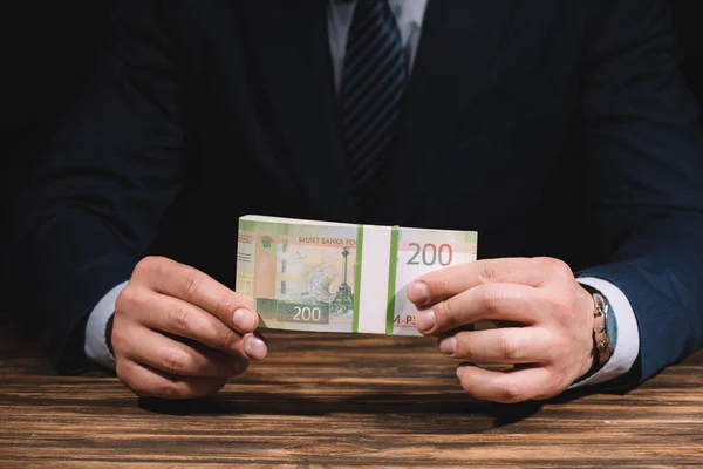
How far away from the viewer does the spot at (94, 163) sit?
110.2 centimeters

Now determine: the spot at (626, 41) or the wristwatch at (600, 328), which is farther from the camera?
the spot at (626, 41)

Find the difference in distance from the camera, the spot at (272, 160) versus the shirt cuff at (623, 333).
24.6 centimeters

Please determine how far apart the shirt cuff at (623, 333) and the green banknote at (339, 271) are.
19.9 centimeters

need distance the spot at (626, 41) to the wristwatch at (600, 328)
34.5 centimeters

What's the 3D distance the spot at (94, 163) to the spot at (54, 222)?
8.2 centimeters

